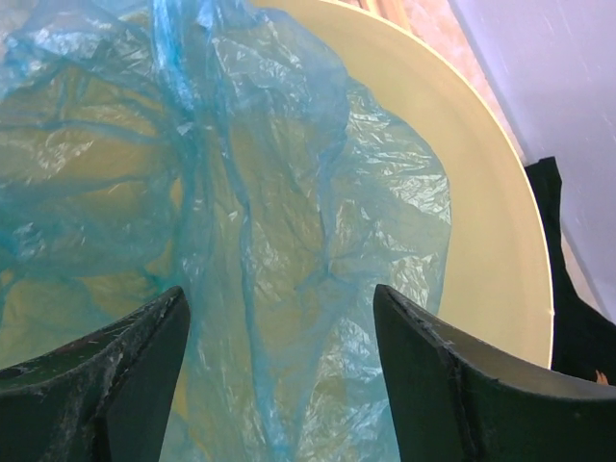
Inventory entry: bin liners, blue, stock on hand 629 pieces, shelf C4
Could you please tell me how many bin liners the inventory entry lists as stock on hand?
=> 629 pieces
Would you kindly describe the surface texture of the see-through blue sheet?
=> Wrinkled and creased
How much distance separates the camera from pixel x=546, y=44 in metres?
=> around 0.500 metres
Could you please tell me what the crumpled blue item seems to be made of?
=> Thin, translucent plastic
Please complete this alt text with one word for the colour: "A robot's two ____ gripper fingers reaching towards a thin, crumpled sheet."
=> Black
